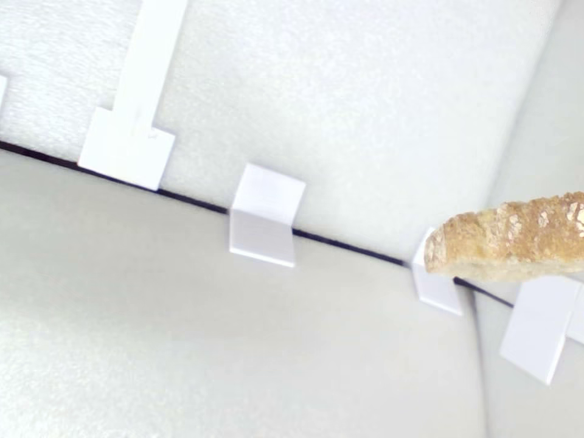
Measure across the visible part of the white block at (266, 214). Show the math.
Real span ≈ 7.1 cm
Edges: (232, 206), (293, 221)
Span in pixels = √((293 − 232)² + (221 − 206)²) = 63 px
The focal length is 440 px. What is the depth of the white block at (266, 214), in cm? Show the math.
Depth = focal length × real span ÷ span in pixels = 440 × 7.1 ÷ 63 = 49.6 cm
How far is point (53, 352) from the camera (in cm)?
33.7
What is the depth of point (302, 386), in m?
0.421
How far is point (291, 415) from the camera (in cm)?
40.1
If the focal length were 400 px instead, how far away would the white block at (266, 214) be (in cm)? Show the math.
Depth = focal length × real span ÷ span in pixels = 400 × 7.1 ÷ 63 = 45.1 cm
